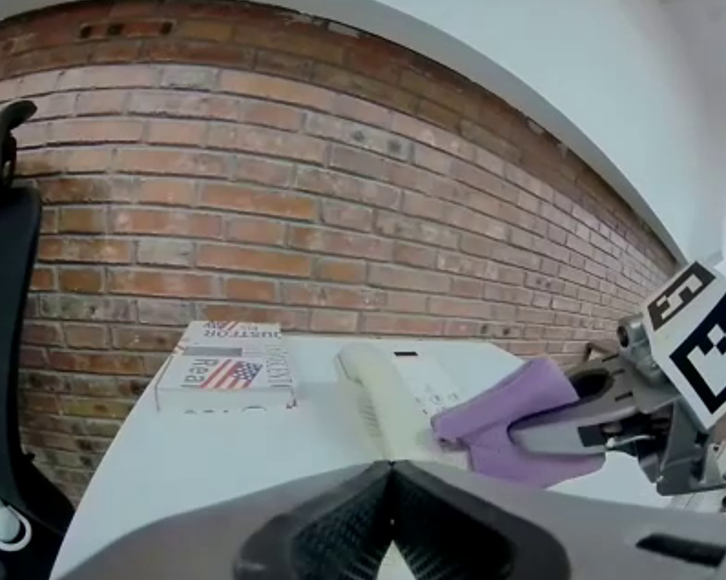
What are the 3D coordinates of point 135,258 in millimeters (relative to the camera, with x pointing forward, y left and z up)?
(473, 449, 75)

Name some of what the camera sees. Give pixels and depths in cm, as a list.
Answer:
- brick wall (347,174): 58.5 cm

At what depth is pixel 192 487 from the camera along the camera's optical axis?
0.600 feet

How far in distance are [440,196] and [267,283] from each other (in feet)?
1.51

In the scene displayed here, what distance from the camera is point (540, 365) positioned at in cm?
18.0

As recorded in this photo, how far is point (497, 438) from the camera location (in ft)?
0.64

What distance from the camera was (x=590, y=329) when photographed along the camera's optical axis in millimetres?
1045

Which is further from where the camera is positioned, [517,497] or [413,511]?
[413,511]

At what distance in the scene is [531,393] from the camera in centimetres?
17.8

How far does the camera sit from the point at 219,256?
529mm

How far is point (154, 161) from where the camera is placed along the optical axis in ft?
1.50

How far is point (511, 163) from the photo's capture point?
0.72 m

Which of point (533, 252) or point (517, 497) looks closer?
point (517, 497)

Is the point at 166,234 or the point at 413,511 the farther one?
the point at 166,234

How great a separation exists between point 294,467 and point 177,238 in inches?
19.04

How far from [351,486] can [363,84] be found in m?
0.71

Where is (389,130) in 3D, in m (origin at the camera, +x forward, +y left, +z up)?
(0.594, -0.055, 0.365)

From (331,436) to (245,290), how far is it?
0.38 m
